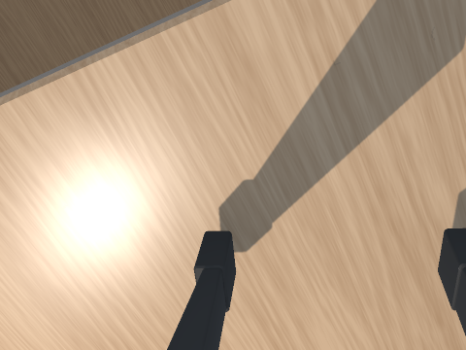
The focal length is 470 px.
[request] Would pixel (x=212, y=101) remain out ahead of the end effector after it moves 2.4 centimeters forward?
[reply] No.
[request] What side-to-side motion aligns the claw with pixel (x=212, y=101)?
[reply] 4.0 centimeters to the left.
